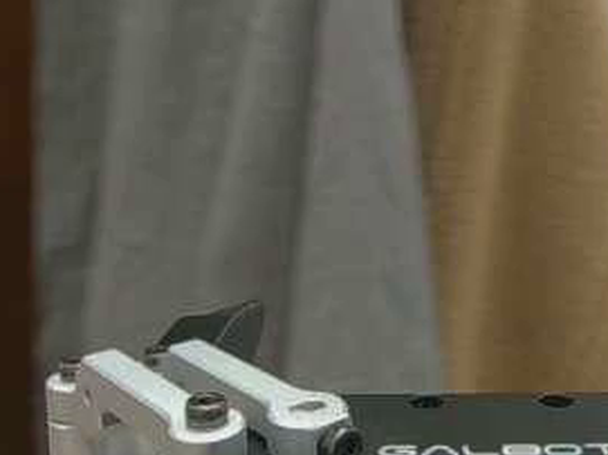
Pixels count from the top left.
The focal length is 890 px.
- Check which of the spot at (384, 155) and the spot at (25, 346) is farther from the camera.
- the spot at (25, 346)
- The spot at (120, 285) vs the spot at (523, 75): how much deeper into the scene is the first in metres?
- roughly 0.088 meters
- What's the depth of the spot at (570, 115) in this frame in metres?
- roughly 0.361 meters
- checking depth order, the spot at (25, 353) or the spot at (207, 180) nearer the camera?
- the spot at (207, 180)
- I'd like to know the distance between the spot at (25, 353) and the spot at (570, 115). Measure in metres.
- roughly 0.310 meters
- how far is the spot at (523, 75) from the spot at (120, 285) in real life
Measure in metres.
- roughly 0.217 meters
